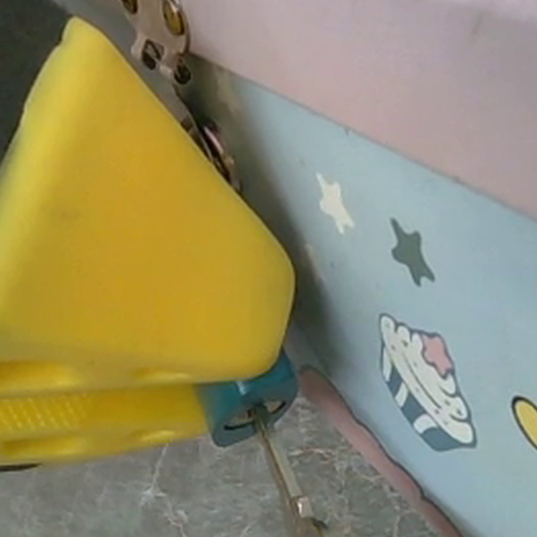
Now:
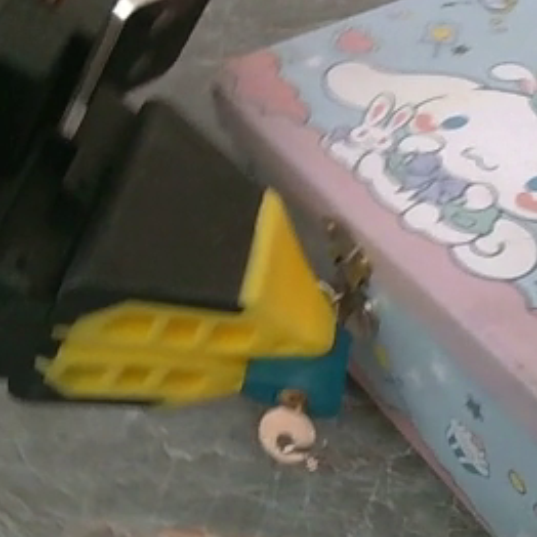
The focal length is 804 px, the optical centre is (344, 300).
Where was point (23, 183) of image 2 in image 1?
out of view
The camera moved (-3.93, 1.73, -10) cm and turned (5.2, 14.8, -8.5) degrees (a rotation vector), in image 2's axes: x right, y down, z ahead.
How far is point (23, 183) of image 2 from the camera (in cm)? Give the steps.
Same point in image 1: out of view, so can't triangulate
Depth by eye ≈ 16.2 cm
